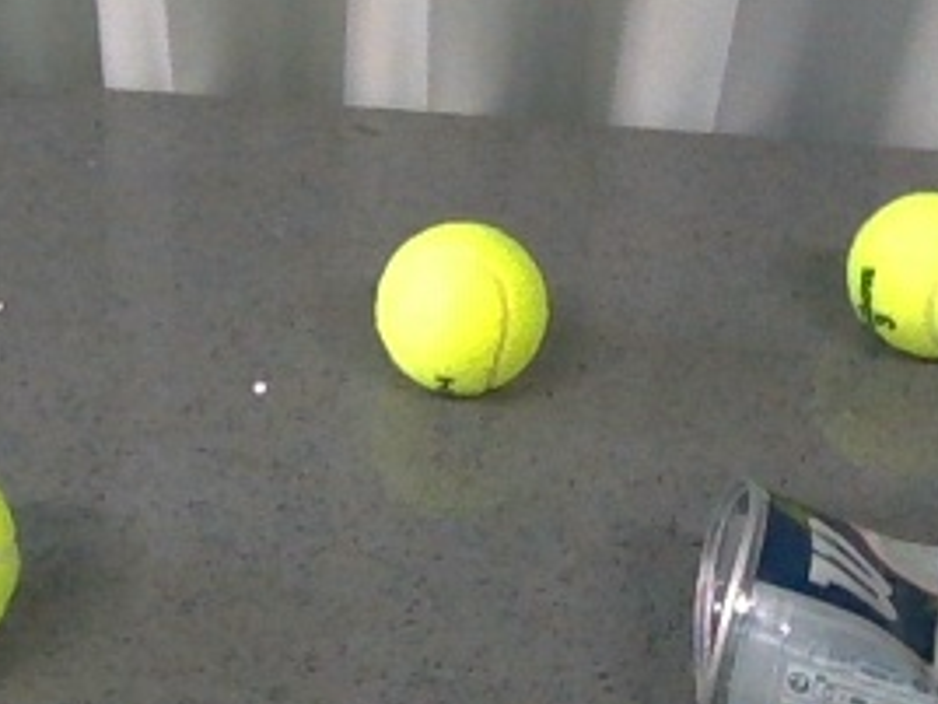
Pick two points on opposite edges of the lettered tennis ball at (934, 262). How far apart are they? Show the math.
Real size ≈ 6.9 cm
Edges: (934, 194), (934, 359)
Size in pixels = 359 − 194 = 165 px
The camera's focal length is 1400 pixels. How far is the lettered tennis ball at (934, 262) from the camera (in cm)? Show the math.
Distance = focal length × real size ÷ size in pixels = 1400 × 6.9 ÷ 165 = 58.5 cm
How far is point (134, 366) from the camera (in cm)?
56.7
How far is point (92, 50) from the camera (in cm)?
77.7
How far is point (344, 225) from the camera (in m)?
0.667
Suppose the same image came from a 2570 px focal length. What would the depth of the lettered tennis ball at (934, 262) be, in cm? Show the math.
Distance = focal length × real size ÷ size in pixels = 2570 × 6.9 ÷ 165 = 107.5 cm
